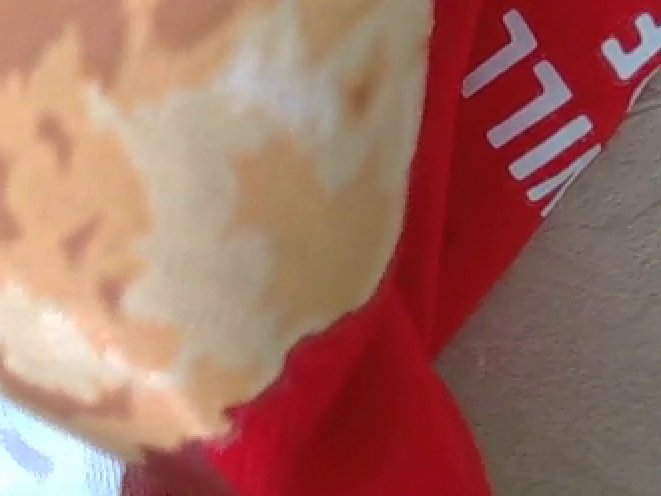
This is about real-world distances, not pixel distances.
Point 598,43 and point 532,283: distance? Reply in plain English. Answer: It comes to 2.7 centimetres.
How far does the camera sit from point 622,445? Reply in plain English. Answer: The depth is 8.5 centimetres.
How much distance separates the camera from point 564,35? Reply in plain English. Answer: Approximately 7.5 centimetres.
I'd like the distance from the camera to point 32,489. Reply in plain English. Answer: Its depth is about 8.3 centimetres.
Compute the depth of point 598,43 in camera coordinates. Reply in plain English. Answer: Roughly 7.6 centimetres from the viewpoint.
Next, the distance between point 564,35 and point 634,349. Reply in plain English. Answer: Roughly 3.4 centimetres.
